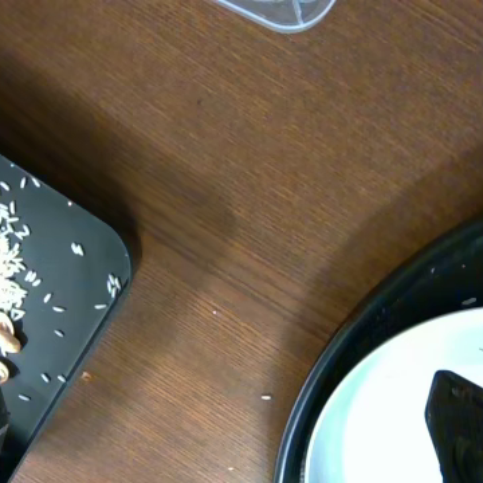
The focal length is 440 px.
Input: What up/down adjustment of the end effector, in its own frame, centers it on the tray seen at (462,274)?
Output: 37mm down
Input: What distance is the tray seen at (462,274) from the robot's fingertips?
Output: 173mm
